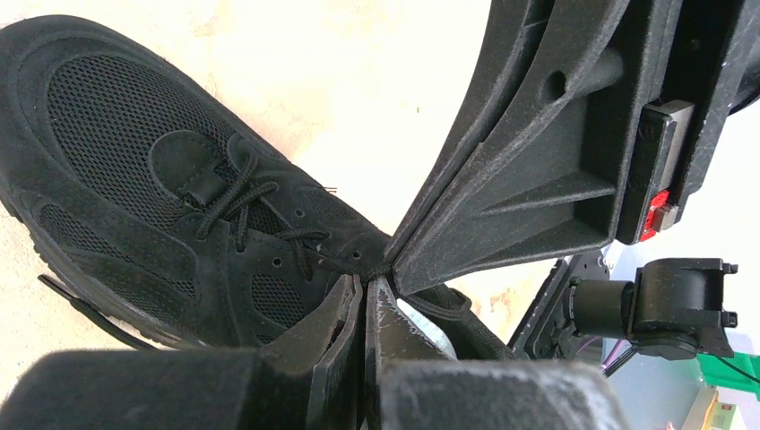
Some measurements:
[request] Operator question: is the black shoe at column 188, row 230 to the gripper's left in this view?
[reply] yes
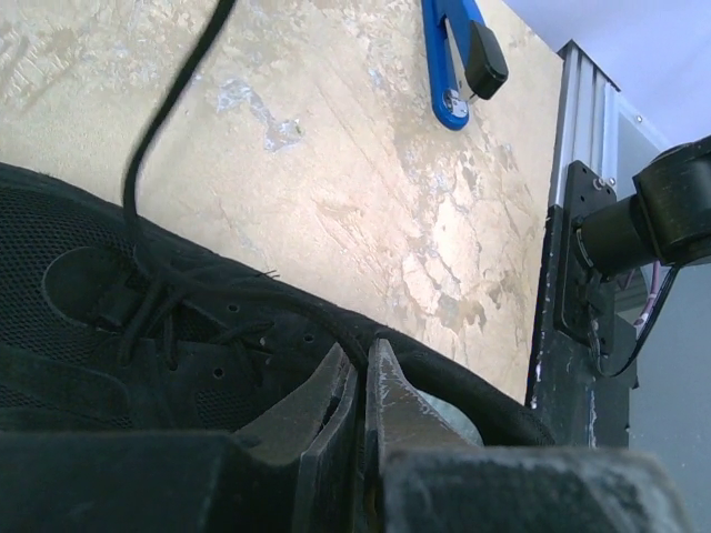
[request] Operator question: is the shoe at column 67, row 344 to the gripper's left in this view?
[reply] yes
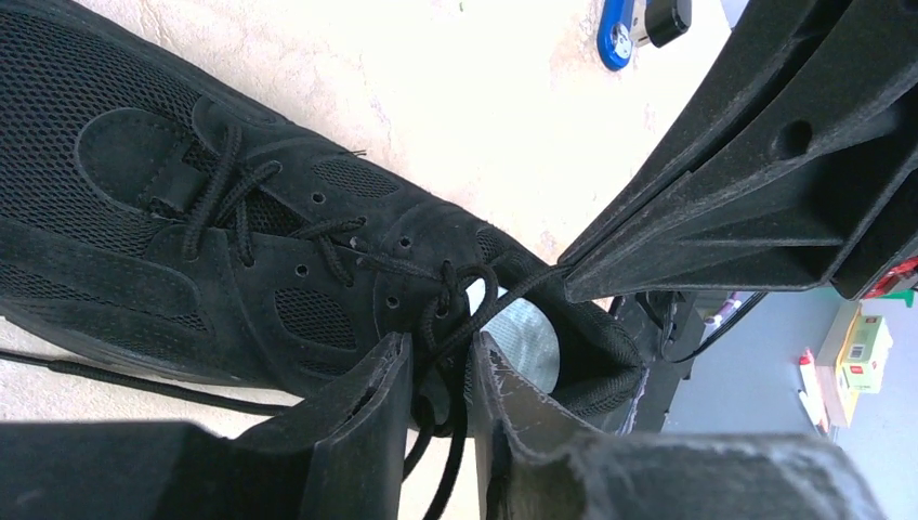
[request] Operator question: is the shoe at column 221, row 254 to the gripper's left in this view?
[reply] yes
